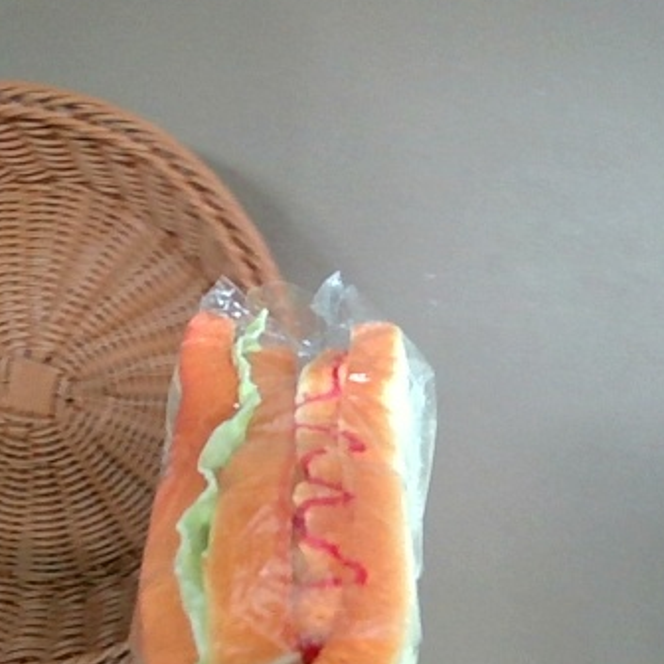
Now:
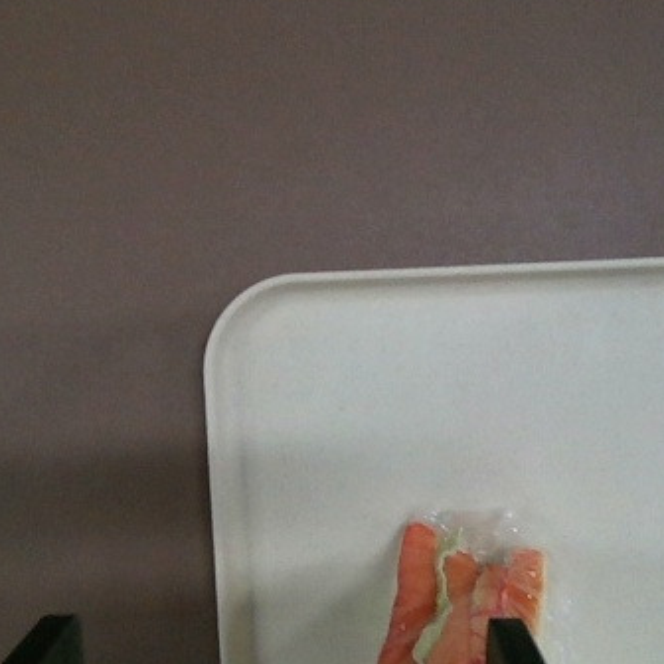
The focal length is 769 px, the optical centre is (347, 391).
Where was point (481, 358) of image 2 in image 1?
out of view
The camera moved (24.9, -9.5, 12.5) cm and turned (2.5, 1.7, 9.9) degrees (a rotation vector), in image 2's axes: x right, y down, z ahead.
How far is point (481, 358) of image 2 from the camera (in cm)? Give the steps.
Same point in image 1: out of view, so can't triangulate
Depth ≈ 28.2 cm
